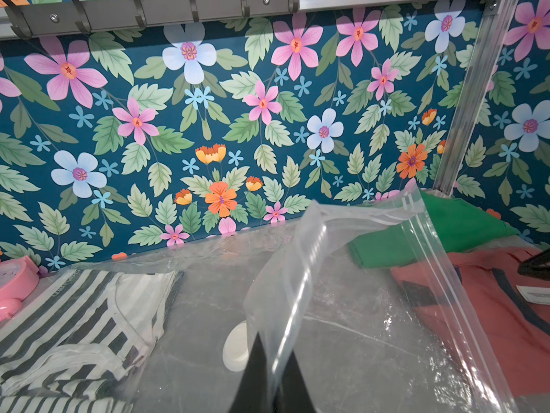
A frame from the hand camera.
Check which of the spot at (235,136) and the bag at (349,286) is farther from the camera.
The spot at (235,136).

